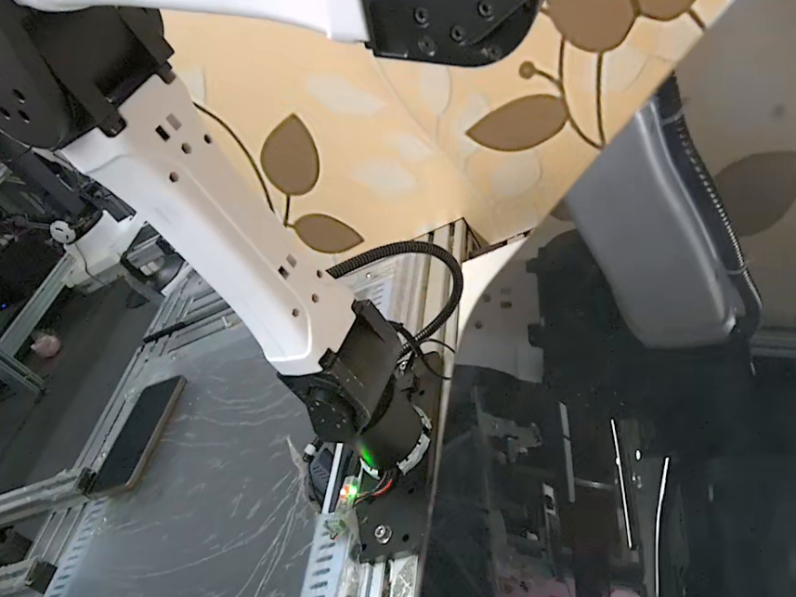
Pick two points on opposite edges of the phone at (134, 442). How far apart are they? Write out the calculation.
Actual span ≈ 15.7 cm
Edge pixels: (110, 492), (167, 378)
Span in the image = √((167 - 110)² + (492 - 378)²) = 127 px
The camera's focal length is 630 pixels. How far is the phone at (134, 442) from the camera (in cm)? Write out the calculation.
Distance from the camera = focal length · actual span / span in the image = 630 · 15.7 / 127 = 77.9 cm
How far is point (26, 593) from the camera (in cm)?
70.7
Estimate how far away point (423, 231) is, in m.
0.790
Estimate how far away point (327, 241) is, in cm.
81.0
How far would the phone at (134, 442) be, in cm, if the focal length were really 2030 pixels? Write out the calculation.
Distance from the camera = focal length · actual span / span in the image = 2030 · 15.7 / 127 = 251.0 cm
